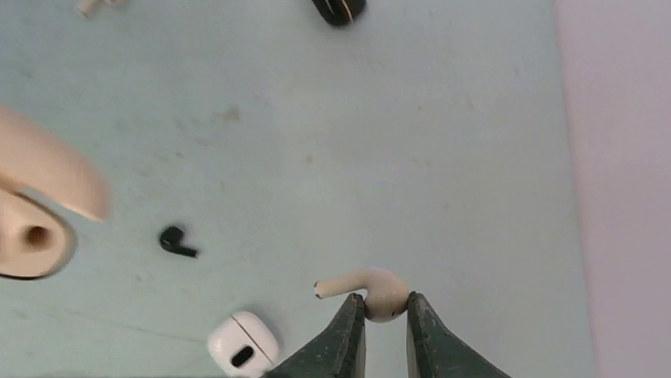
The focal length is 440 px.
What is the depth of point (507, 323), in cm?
55.2
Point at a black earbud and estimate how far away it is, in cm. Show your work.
Position in the image: (173, 233)
Edges: (165, 229), (185, 256)
Span in pixels = sqrt((185 - 165)^2 + (256 - 229)^2) = 34 px
Actual span: about 2.3 cm
Distance = focal length * actual span / span in pixels = 440 * 2.3 / 34 = 29.8 cm
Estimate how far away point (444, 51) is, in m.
0.46
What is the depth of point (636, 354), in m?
0.62
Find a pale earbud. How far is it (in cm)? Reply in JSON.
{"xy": [385, 288], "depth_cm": 13.6}
